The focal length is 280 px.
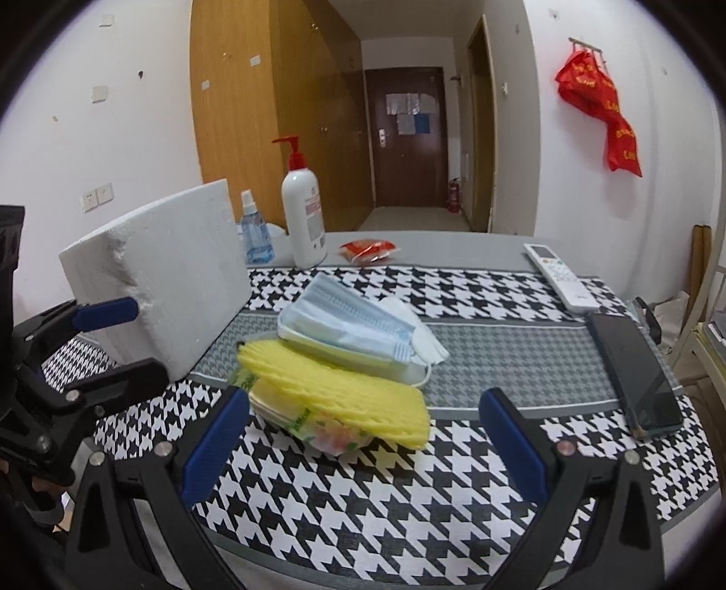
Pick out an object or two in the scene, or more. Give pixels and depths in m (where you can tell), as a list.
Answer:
- tissue packet (331,429): 0.148 m
- white foam block (168,272): 0.204 m
- red snack packet (368,250): 0.391 m
- black phone (635,372)
- white pump bottle (304,218): 0.370 m
- blue spray bottle (254,232): 0.428 m

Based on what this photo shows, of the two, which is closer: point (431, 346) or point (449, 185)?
point (431, 346)

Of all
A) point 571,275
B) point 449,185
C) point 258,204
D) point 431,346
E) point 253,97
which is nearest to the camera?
point 431,346

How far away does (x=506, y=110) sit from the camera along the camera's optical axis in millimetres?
1207

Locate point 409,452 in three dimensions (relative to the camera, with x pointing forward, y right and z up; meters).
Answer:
(0.162, 0.030, -0.093)

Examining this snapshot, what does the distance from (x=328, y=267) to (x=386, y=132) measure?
3597mm

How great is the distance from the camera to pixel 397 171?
3442 millimetres

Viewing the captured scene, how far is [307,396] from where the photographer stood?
14.1 cm

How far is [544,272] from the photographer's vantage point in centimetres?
32.1

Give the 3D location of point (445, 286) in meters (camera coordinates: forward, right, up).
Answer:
(0.333, 0.101, 0.028)

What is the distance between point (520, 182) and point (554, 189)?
278mm

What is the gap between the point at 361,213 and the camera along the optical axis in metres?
3.072

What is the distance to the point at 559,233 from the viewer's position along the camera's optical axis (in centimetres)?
106.9

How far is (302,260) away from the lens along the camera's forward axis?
40.1cm

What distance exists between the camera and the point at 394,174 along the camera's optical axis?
11.387ft

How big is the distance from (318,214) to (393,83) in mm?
3685

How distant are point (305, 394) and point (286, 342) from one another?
0.048m

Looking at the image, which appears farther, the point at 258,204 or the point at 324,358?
the point at 258,204
